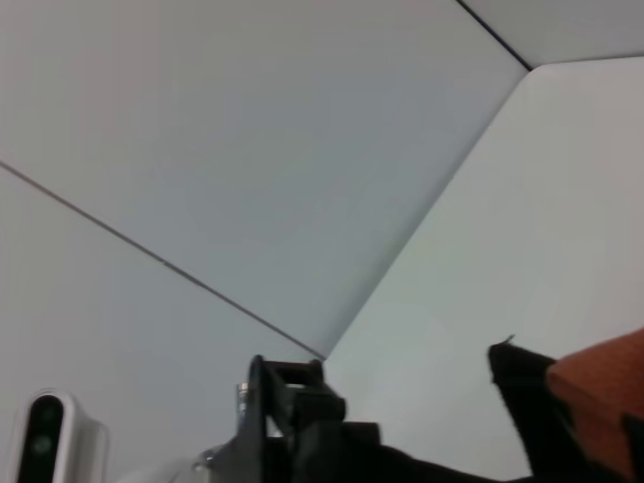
**Question:** How much depth separates the spot at pixel (482,305) from the spot at pixel (172,158), in centimeters?
**Answer:** approximately 10.4 cm

**Question:** Depth reading at the spot at pixel (541,319), in centimeters?
**Answer:** approximately 51.6 cm

**Question:** Camera-to-spot at pixel (598,87) range, in centimeters?
**Answer:** approximately 63.5 cm

**Question:** So how far away from us is the spot at pixel (458,92) in this picture, in centimeters?
**Answer:** approximately 76.1 cm

**Question:** Which sits closer to the camera, the spot at pixel (50,209) or the spot at pixel (534,306), in this frame?
**Answer:** the spot at pixel (534,306)

